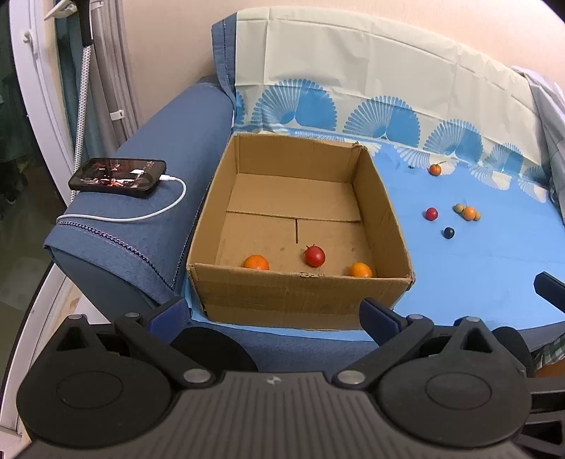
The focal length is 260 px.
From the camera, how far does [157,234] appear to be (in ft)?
1.077

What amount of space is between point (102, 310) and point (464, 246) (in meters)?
0.751

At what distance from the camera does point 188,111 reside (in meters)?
0.553

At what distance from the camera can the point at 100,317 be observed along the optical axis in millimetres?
767

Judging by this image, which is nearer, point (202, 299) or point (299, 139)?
point (202, 299)

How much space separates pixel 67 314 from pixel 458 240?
1.316 metres

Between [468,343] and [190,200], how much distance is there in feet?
1.348

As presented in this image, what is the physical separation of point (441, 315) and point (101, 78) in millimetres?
1097

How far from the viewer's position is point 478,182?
0.682 metres

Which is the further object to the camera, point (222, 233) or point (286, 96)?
point (286, 96)

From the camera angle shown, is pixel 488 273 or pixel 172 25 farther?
pixel 172 25

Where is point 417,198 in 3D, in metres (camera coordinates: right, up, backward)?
(0.367, 0.099, -0.606)

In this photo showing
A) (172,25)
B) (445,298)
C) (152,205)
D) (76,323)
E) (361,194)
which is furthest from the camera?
(172,25)

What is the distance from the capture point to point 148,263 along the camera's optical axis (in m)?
0.302

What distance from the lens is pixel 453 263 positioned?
0.466m

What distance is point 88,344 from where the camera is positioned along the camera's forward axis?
0.063m

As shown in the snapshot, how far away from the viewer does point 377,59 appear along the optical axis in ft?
2.036

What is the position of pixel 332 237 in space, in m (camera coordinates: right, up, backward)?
(0.102, -0.003, -0.471)

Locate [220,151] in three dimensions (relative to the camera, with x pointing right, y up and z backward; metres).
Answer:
(-0.128, 0.195, -0.574)

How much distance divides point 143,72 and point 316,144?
2.752 feet

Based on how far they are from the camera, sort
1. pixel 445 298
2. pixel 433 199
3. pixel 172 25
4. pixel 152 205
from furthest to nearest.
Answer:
pixel 172 25, pixel 433 199, pixel 445 298, pixel 152 205

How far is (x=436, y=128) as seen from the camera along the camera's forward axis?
72.4 cm

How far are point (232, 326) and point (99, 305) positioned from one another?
223 mm
